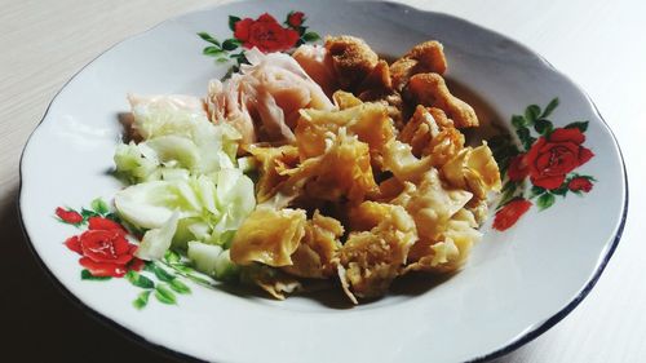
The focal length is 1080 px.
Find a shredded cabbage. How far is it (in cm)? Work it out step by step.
Position in the image: (184, 182)
Edges: (156, 96), (213, 275)
Apparent span = sqrt((213 - 156)^2 + (275 - 96)^2) = 188 px
Physical span ≈ 7.5 cm
Depth = focal length * physical span / apparent span = 1080 * 7.5 / 188 = 43.1 cm
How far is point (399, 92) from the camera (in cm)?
49.0
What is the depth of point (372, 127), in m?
0.436
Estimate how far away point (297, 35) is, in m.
0.520
